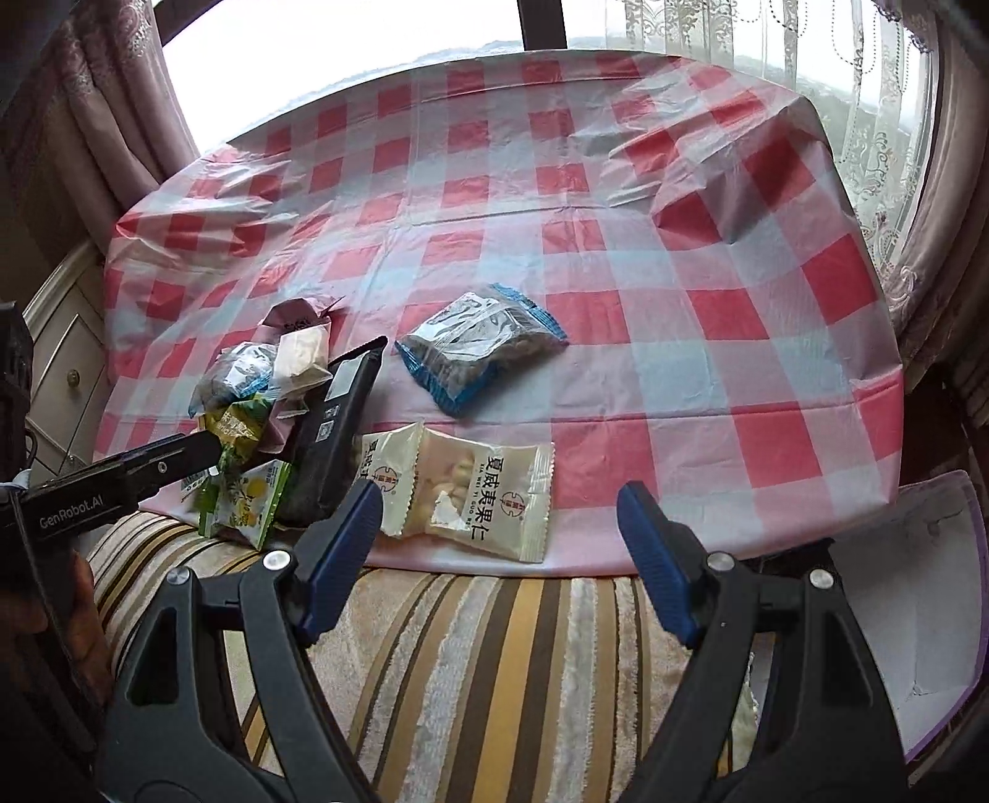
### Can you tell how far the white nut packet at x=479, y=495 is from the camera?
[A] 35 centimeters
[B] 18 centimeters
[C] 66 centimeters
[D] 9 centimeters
B

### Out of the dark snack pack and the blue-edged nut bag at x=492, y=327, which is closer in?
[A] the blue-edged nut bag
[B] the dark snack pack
B

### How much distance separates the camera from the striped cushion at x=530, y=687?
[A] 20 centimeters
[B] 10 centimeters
B

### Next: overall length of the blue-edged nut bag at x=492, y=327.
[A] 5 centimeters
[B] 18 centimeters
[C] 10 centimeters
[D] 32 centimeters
C

